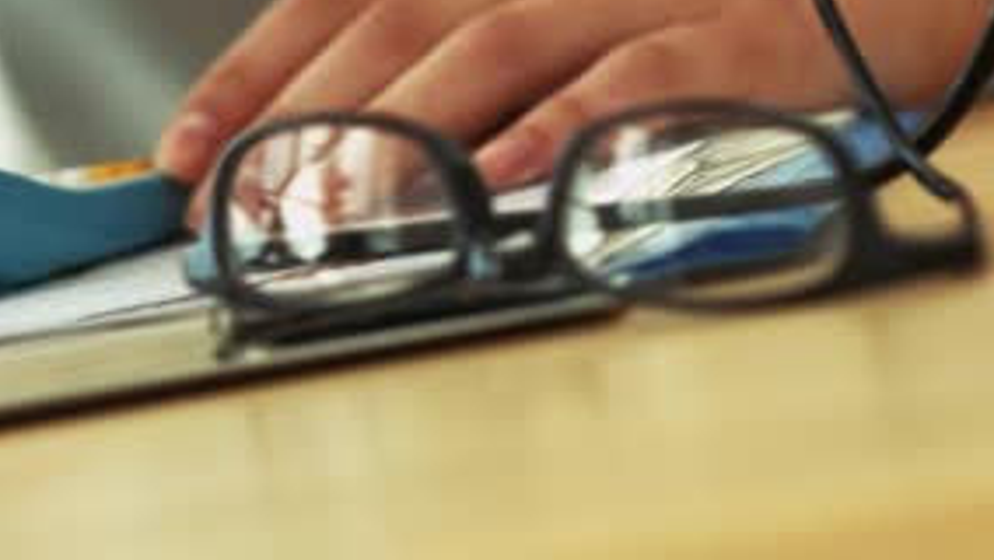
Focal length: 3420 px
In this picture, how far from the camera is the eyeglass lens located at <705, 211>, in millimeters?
About 613 mm.
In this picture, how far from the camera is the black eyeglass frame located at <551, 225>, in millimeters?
About 595 mm.
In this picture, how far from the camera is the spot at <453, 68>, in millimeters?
About 796 mm.
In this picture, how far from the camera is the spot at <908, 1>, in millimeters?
About 909 mm.
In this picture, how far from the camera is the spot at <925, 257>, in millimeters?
About 584 mm.
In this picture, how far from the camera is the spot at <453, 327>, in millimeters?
About 593 mm.
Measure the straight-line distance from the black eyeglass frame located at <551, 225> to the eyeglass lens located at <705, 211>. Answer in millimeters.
About 35 mm.
